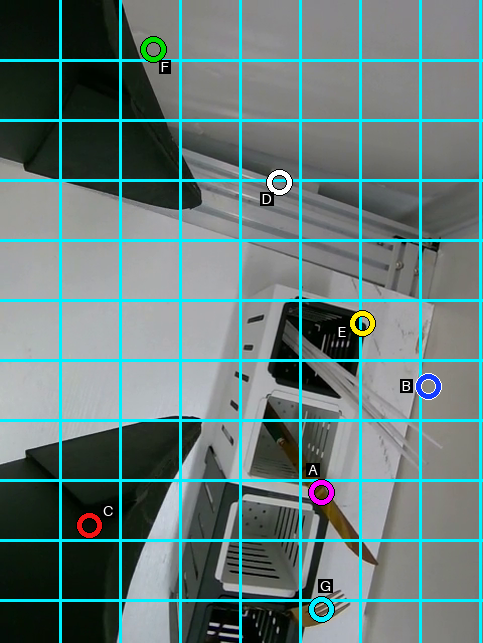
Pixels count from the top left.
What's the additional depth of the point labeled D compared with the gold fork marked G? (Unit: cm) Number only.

19.9

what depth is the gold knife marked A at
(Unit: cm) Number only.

35.0

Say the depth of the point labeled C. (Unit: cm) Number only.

6.9

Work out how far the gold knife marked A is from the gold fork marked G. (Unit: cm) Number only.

10.1

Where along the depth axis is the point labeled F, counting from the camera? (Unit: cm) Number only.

39.7

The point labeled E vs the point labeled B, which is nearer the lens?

point labeled E

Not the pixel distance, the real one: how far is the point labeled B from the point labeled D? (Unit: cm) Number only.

33.9

